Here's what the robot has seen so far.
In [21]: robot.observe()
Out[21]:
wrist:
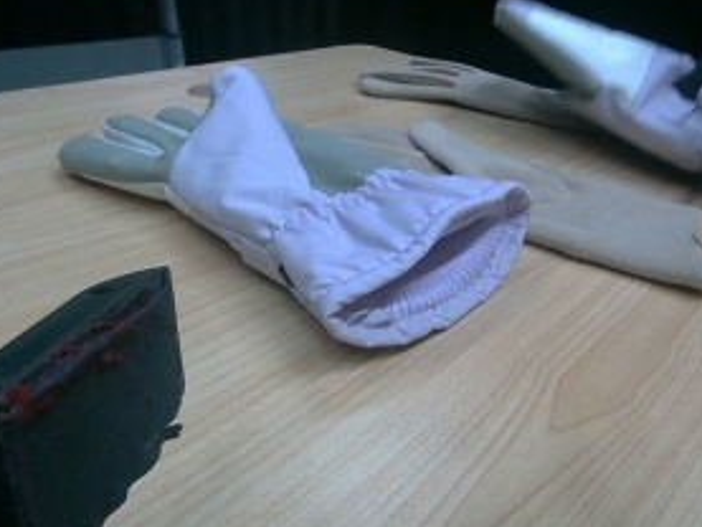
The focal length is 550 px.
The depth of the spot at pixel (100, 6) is 101.3 cm.
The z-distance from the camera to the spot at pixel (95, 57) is 100.2 cm.
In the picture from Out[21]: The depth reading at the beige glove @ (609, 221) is 27.1 cm.
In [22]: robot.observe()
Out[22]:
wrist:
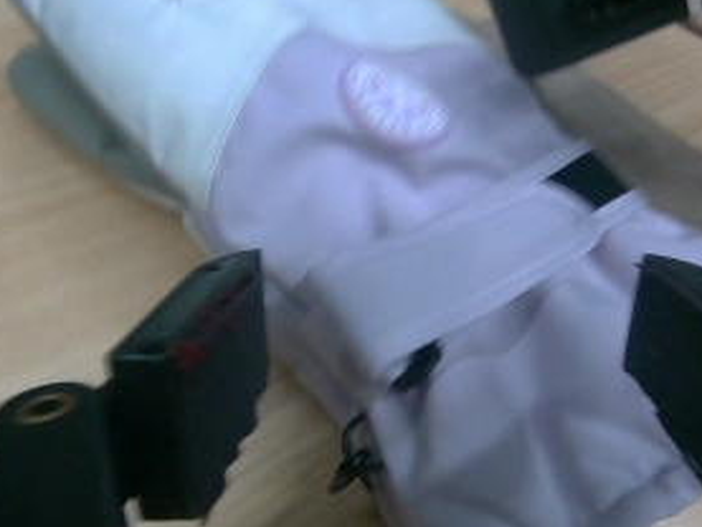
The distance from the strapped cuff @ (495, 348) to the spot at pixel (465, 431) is 2.0 cm.
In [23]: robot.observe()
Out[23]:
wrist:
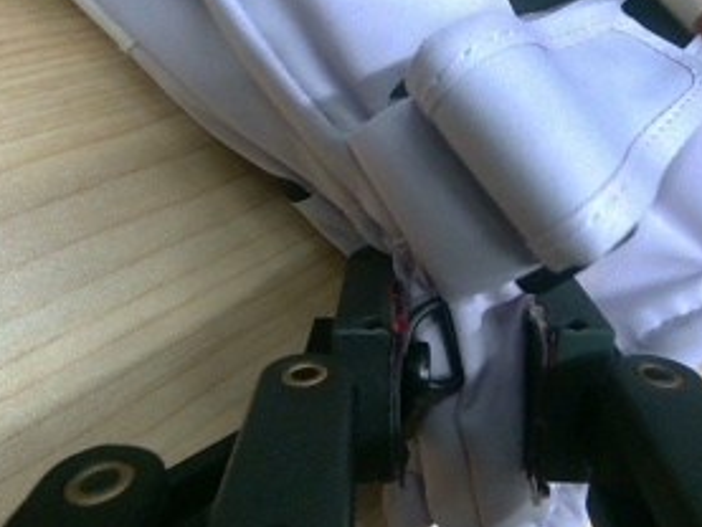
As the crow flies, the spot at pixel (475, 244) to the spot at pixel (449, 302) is 1.3 cm.
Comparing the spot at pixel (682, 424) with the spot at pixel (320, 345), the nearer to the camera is the spot at pixel (682, 424).
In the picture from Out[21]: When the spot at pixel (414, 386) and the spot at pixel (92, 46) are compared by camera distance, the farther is the spot at pixel (92, 46).
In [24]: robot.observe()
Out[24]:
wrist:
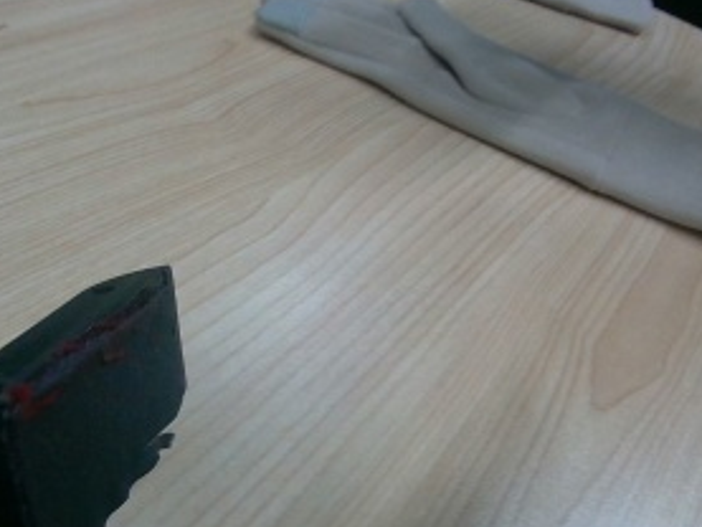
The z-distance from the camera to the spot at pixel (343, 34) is 26.8 cm.
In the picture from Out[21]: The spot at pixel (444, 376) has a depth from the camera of 18.6 cm.
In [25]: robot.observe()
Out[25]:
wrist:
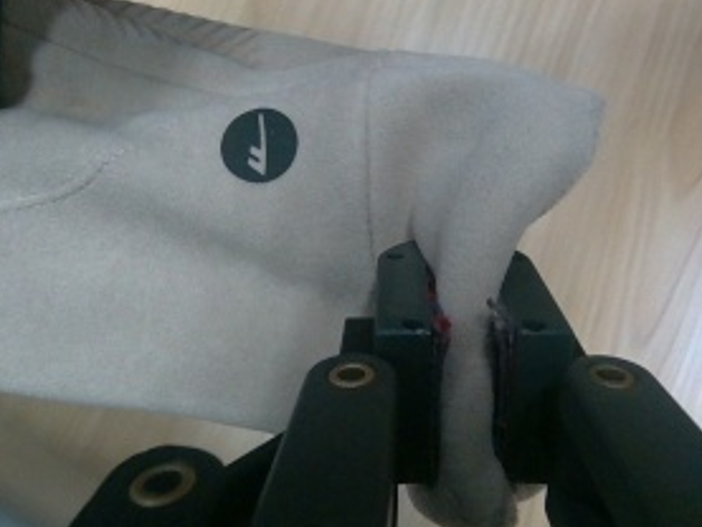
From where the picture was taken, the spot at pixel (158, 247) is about 13.5 cm away.
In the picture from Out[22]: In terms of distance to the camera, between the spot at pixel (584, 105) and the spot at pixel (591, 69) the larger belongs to the spot at pixel (591, 69).
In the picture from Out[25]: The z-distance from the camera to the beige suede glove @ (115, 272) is 13.3 cm.
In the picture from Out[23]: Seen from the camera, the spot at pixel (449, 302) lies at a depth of 8.3 cm.
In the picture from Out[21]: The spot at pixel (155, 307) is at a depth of 8.1 cm.
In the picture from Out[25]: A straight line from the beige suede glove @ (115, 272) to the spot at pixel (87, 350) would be 1.9 cm long.
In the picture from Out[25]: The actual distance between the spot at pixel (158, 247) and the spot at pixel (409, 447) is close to 8.3 cm.
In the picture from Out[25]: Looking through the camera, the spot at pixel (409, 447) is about 8.0 cm away.
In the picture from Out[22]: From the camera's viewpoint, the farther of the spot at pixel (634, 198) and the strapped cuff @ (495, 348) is the spot at pixel (634, 198).
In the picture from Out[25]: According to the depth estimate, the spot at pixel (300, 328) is 13.1 cm from the camera.
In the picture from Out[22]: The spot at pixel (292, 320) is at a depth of 13.6 cm.
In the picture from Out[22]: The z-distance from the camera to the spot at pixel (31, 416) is 6.6 cm.
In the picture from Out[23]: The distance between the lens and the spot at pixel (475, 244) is 7.3 cm.
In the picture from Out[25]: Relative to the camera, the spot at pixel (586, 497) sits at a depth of 6.4 cm.
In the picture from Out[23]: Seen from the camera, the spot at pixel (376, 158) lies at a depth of 7.5 cm.
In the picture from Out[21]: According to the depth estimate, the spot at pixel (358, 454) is 15.8 cm from the camera.
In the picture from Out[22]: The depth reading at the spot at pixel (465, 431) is 11.0 cm.
